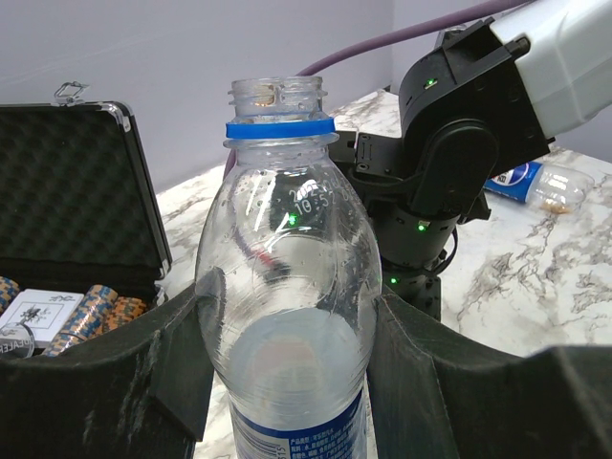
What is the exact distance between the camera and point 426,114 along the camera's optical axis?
18.8 cm

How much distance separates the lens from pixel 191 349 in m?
0.103

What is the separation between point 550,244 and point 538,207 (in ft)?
0.238

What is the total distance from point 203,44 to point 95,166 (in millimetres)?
315

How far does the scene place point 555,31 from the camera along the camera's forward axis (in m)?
0.162

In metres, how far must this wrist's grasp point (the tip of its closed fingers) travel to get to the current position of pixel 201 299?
0.045

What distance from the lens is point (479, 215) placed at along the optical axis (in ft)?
0.782

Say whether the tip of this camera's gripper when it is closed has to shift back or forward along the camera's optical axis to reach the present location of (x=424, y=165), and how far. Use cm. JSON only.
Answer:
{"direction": "forward", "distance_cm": 5.1}

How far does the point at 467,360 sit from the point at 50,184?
0.496 m

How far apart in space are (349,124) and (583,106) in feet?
2.103

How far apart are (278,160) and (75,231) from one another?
460 mm

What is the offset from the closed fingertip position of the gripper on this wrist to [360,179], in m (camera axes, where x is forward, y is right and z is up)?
(0.075, 0.037, 0.051)

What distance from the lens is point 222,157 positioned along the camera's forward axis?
0.729 m

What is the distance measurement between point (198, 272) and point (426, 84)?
0.523ft

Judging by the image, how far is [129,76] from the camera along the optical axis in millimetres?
558

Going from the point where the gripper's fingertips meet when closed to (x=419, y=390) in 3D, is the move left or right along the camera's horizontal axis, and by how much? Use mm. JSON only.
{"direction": "right", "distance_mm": 28}

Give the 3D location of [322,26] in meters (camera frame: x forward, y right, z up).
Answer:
(0.732, 0.028, 0.409)

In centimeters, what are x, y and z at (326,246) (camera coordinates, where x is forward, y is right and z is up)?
(10.1, 0.5, -0.3)

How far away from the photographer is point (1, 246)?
49.4 cm

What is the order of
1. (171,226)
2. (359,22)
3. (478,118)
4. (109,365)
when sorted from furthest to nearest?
(359,22) → (171,226) → (478,118) → (109,365)

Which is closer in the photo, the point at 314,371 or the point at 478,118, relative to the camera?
the point at 314,371

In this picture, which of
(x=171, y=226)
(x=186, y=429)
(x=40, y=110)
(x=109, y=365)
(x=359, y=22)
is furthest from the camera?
(x=359, y=22)

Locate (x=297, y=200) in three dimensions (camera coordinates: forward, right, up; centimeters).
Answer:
(9.8, -0.3, 0.9)

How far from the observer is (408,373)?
0.079 metres

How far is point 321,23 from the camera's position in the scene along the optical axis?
0.726 meters

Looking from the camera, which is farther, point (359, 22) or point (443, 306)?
point (359, 22)

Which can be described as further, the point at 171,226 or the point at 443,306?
the point at 171,226
